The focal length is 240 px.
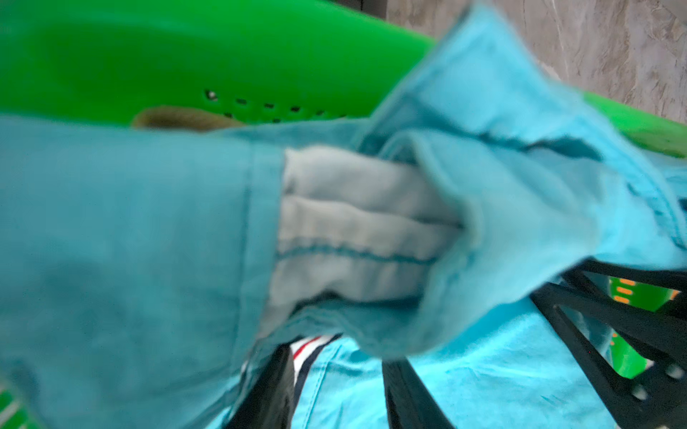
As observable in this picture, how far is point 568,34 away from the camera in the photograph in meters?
0.22

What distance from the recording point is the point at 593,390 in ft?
0.49

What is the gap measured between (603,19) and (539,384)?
32.3cm

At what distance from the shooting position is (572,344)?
14.7 cm

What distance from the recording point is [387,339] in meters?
0.06

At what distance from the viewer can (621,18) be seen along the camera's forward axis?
0.808 ft

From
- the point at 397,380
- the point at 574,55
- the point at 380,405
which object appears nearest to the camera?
the point at 397,380

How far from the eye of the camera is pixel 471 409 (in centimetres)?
13.9

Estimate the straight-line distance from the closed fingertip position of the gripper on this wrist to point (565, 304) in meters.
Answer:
0.15

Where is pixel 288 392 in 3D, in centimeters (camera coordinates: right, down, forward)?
(-1.8, 5.7, 8.5)

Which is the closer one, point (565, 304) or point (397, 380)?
point (397, 380)

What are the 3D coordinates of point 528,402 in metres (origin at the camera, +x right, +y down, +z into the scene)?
(0.115, 0.105, 0.146)

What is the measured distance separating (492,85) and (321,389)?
0.12 m

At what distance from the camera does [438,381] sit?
13.8 centimetres

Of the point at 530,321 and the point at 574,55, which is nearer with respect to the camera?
the point at 530,321

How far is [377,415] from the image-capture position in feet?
0.39

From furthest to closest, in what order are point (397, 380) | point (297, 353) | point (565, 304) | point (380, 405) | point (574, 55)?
1. point (574, 55)
2. point (565, 304)
3. point (380, 405)
4. point (297, 353)
5. point (397, 380)

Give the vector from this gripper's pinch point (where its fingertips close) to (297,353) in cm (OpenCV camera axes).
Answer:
(-1.8, 0.1, 0.3)

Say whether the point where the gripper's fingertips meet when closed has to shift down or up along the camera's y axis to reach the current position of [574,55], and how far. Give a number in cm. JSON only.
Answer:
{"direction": "up", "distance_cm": 19.9}

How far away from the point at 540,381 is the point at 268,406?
0.568ft

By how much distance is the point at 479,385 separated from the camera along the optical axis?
5.60 inches

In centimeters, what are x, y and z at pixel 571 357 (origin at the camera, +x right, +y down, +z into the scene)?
(14.6, 8.2, 15.1)

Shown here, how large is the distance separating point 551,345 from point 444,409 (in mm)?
81

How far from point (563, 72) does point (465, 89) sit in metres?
0.28

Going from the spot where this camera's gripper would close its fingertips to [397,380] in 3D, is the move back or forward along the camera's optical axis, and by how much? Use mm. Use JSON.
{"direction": "back", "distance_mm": 20}
